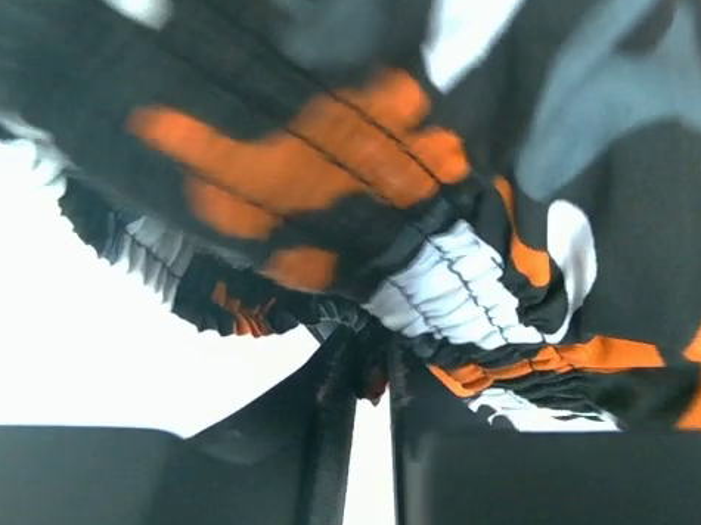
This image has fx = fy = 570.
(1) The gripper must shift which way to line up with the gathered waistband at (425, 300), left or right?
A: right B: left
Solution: A
